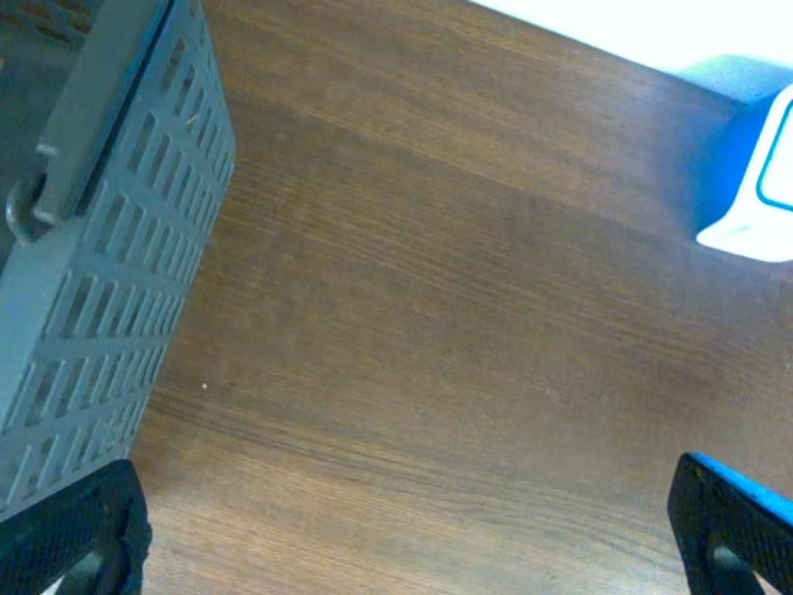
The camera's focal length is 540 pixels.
- In 3D, how far are the fingertips from the grey basket @ (30, 323)? Measure in metres.
- About 0.137 m
